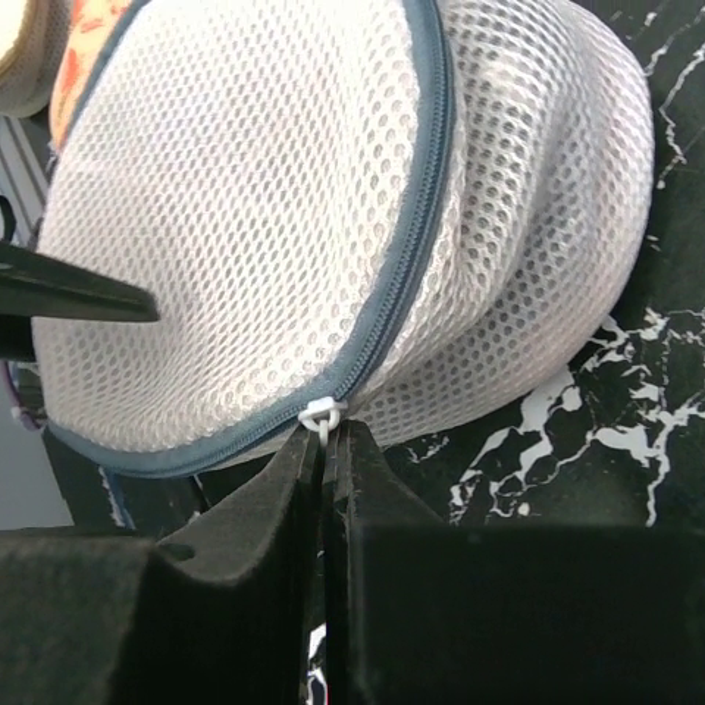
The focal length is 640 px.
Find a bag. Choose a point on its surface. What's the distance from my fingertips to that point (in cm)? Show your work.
Where the fingertips would meet: at (326, 432), depth ≈ 14.9 cm
Bag: at (354, 169), depth ≈ 14.5 cm
Ahead = object depth - fingertip depth = 14.5 - 14.9 = -0.4 cm
Right of the fingertips ≈ 0.7 cm
Down from the fingertips ≈ -6.0 cm
Straight-line distance = √(ahead² + right² + down²) = √((-0.4)² + 0.7² + (-6.0)²) = 6.1 cm
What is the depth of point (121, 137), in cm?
19.9
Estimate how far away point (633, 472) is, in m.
0.205
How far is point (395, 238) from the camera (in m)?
0.135
